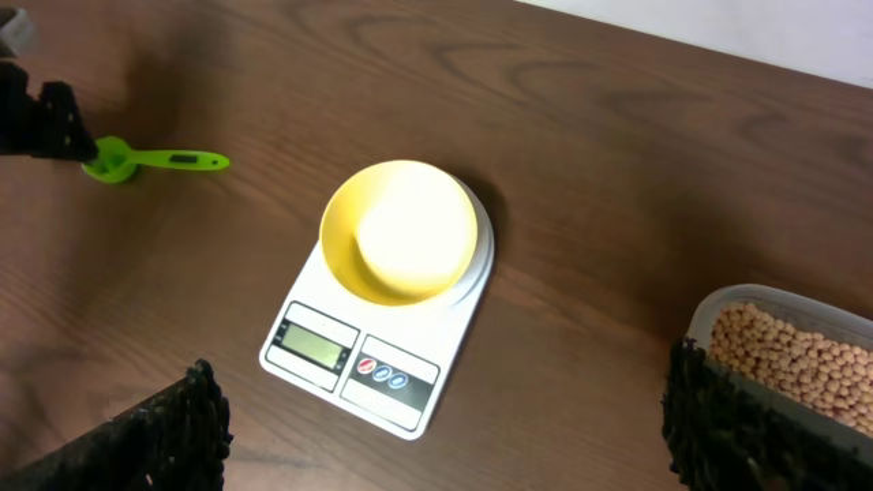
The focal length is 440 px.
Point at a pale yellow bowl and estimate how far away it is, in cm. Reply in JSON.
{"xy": [398, 220], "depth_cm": 37.6}
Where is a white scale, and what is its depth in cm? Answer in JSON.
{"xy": [364, 353], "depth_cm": 36.3}
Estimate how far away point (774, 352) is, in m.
0.315
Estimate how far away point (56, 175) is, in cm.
46.5
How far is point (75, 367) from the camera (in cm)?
39.1
